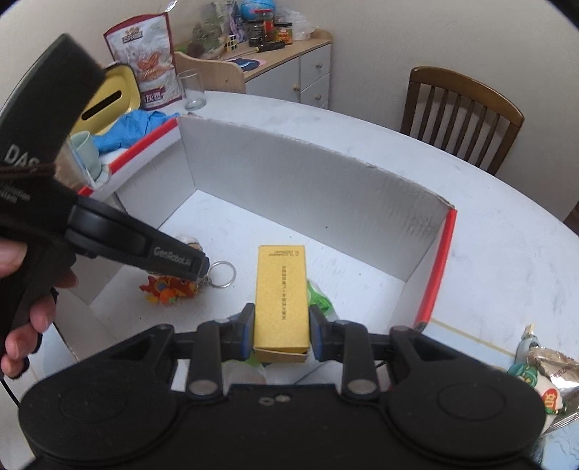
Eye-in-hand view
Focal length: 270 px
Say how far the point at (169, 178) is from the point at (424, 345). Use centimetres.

It comes to 29.2 cm.

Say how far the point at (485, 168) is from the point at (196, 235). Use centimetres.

It comes to 107.4 cm.

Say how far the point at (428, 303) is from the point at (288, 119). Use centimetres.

It comes to 40.7 cm.

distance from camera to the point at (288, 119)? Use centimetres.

Roughly 43.4 cm.

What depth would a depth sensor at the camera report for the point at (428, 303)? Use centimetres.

Close to 12.2 cm.

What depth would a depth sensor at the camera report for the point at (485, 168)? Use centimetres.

Its depth is about 81.0 cm.

